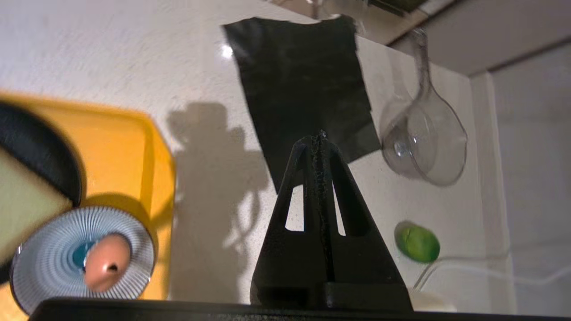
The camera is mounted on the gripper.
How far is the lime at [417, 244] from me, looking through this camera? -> 50.2 centimetres
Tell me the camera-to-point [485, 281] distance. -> 57.1 centimetres
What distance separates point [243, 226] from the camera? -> 39.7 centimetres
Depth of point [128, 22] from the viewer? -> 37.6 centimetres
